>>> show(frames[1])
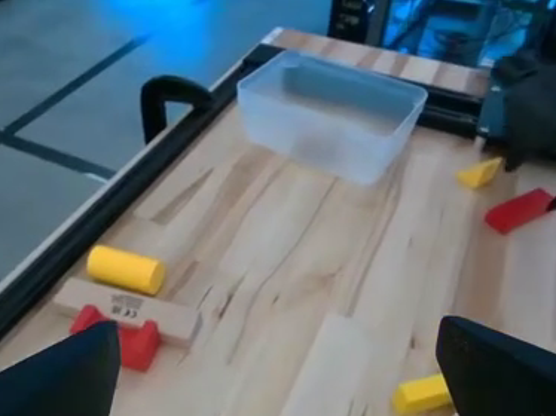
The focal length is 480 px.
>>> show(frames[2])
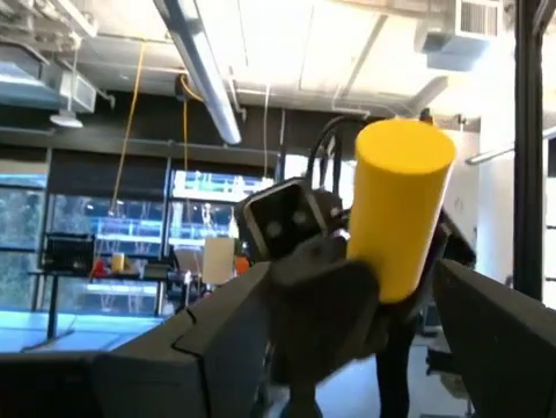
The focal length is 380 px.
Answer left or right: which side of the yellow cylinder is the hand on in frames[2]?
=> Left
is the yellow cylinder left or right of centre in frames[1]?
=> Left
